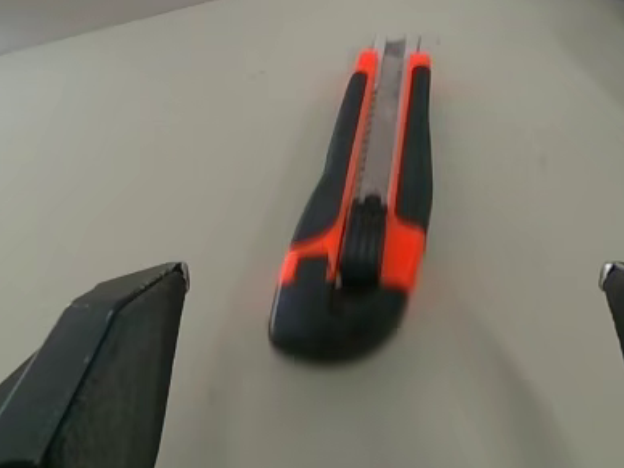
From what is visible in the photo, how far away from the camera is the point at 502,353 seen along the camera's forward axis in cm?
13.4

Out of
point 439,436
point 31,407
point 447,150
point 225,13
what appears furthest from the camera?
point 225,13

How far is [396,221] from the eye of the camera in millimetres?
151

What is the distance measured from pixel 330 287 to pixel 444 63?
0.098 m

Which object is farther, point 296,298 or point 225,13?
point 225,13

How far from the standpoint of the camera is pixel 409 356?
0.449 ft

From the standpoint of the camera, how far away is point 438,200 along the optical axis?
16.5cm

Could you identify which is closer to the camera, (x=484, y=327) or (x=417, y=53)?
(x=484, y=327)

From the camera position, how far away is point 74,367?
67mm

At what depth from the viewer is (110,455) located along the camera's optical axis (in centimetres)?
7.1

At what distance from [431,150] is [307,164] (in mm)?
35

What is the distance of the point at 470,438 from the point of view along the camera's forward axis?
0.398 feet

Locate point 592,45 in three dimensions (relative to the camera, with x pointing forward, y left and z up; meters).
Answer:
(0.204, -0.091, 0.061)

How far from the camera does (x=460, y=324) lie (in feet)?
0.460

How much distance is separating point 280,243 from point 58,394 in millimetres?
98

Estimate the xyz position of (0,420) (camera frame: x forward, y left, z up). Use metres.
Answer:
(0.062, 0.030, -0.018)

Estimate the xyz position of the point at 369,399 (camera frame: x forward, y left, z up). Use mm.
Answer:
(132, -12, -35)

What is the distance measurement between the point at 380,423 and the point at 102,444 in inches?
2.80

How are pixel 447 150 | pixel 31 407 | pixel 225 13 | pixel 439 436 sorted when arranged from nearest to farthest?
1. pixel 31 407
2. pixel 439 436
3. pixel 447 150
4. pixel 225 13

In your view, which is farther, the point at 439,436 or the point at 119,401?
the point at 439,436

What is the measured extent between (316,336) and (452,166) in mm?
65

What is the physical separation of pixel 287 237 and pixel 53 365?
96mm

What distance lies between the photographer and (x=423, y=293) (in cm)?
14.7
